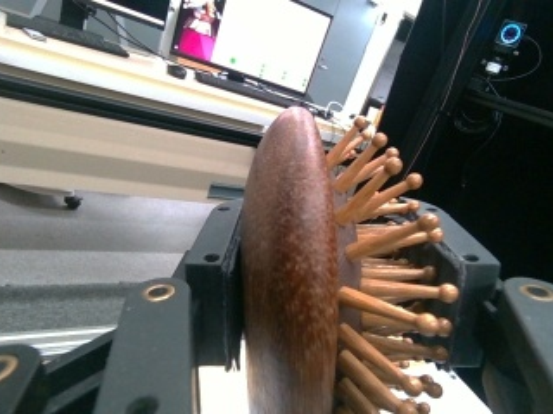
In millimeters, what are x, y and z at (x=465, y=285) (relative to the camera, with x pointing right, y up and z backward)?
(41, -17, -80)

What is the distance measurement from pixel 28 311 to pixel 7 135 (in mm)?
526

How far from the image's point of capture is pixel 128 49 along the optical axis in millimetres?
1473

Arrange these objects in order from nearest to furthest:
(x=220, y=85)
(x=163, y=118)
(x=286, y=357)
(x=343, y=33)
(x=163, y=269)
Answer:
(x=286, y=357) < (x=163, y=118) < (x=220, y=85) < (x=163, y=269) < (x=343, y=33)

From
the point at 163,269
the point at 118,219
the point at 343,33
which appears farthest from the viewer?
the point at 343,33

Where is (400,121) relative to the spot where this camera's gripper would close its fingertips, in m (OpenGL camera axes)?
(0.416, 0.304, -1.174)

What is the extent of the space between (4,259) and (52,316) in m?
0.32

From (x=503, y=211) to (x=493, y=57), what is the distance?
511 mm

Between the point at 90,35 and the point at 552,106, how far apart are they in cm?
156.0

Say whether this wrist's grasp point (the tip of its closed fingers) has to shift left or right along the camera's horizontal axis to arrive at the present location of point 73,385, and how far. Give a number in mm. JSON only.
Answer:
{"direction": "left", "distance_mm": 49}

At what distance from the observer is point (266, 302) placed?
0.07 meters

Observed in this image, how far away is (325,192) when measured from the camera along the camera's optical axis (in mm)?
78

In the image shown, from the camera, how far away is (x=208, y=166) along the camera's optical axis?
1.40 meters

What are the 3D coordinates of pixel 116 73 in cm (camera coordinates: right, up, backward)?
(-46.6, 39.1, -110.1)

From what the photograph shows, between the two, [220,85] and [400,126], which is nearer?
[400,126]

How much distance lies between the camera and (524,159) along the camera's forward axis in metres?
1.17

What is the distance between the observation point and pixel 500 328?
0.242 ft

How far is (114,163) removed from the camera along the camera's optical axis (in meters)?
1.25

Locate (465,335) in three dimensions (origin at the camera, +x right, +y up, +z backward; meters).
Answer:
(0.042, -0.029, -0.082)

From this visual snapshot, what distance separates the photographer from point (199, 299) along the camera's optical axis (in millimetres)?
82

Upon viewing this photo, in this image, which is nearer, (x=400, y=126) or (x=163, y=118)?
(x=163, y=118)

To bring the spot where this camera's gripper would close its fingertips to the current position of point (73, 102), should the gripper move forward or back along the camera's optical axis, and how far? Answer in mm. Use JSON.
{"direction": "forward", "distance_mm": 707}

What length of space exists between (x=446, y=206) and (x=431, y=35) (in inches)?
24.64

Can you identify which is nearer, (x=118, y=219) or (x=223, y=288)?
(x=223, y=288)

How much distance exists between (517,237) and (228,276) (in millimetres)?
1350

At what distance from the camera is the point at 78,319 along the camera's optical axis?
1.18 m

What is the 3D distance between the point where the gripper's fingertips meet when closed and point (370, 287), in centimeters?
2.8
